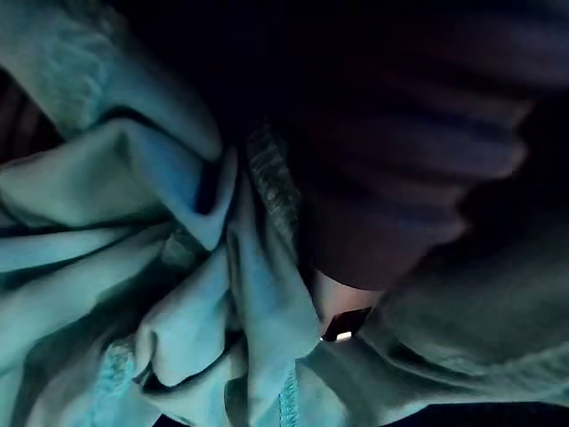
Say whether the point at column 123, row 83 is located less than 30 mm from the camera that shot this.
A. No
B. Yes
A. No
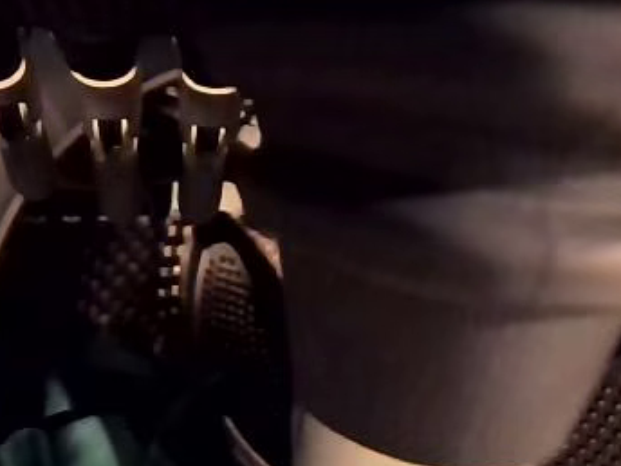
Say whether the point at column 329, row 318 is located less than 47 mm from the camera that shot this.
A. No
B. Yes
A. No
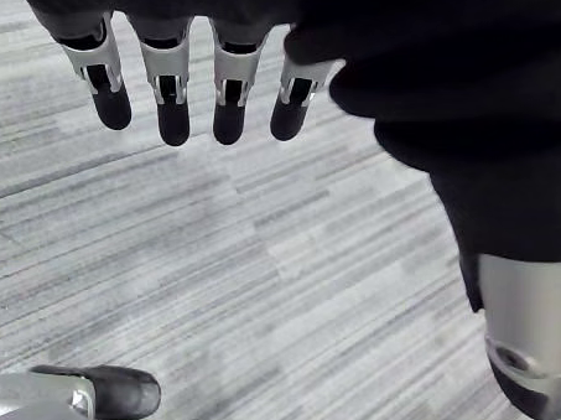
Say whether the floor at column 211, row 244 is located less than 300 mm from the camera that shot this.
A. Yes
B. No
B. No
